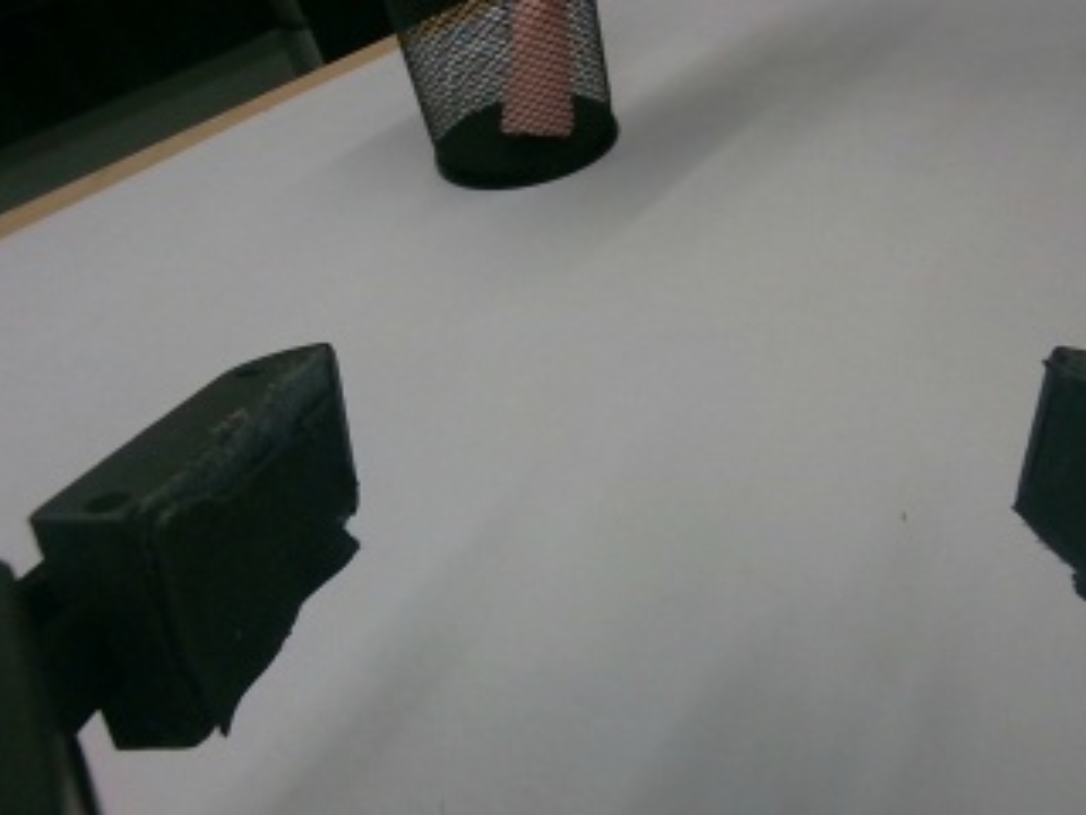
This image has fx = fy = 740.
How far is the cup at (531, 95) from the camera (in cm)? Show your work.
Real size ≈ 7.9 cm
Edges: (419, 95), (609, 95)
Size in pixels = 609 − 419 = 190 px
Depth = focal length × real size / size in pixels = 740 × 7.9 / 190 = 30.8 cm
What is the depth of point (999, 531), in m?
0.158
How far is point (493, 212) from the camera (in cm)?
29.4
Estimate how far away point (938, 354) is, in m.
0.201
